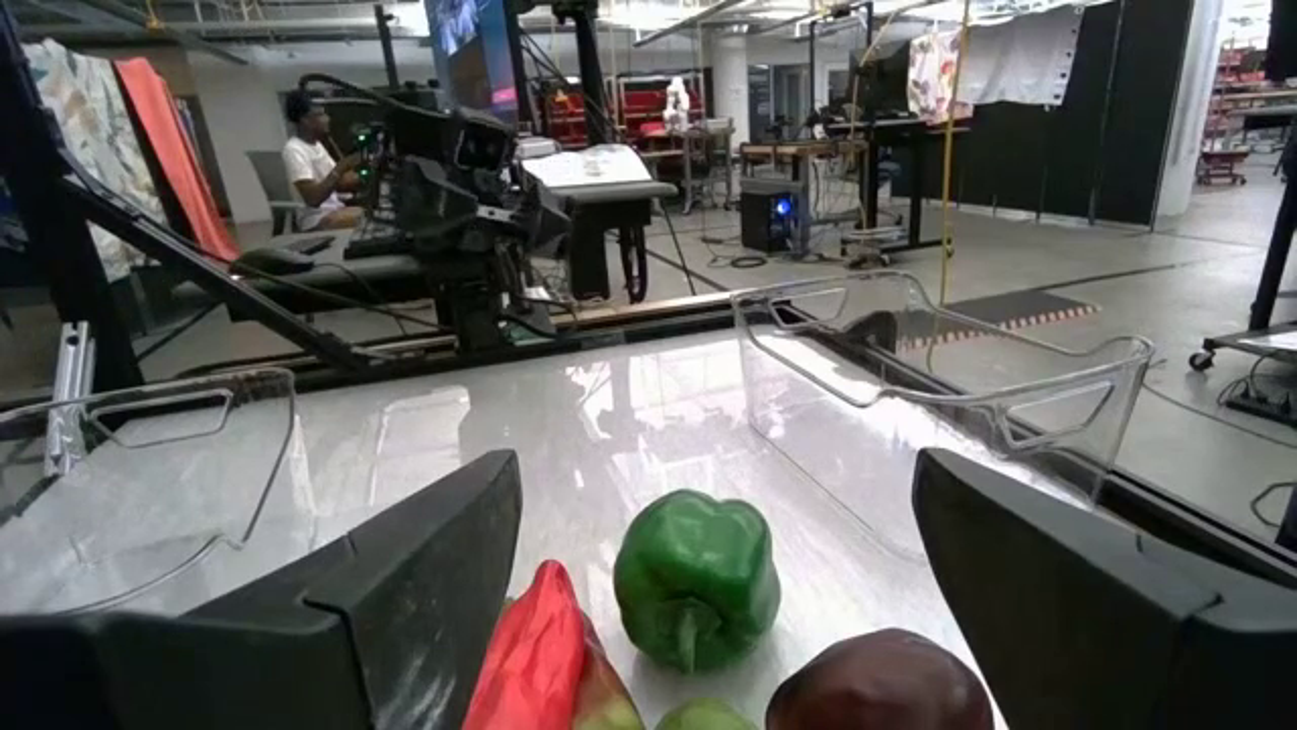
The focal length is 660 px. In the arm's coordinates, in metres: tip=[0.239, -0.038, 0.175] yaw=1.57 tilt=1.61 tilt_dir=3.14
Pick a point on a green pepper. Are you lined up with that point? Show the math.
Green pepper: at (696, 580)
Spot straight below the gripper: below the image
Gap right in the image ≈ -0.001 m
Gap up in the image ≈ 0.144 m
Image right, in the arm's axes = (cos(yaw), sin(yaw)) = (cos(1.57), sin(1.57)) = (0.001, 1.000)
Image up, in the arm's axes = (-sin(yaw), cos(yaw)) = (-1.000, 0.001)
Move = gap right × image right + gap up × image up = -0.001 × (0.001, 1.000) + 0.144 × (-1.000, 0.001) = (-0.144, -0.001) m
Target = tip + move = (0.239, -0.038) + (-0.144, -0.001) = (0.095, -0.039) m
Length of the move = √((-0.144)² + (-0.001)²) = 0.144 m
Lined up (within 0.02 m)? 0.144 ≥ 0.02, so no
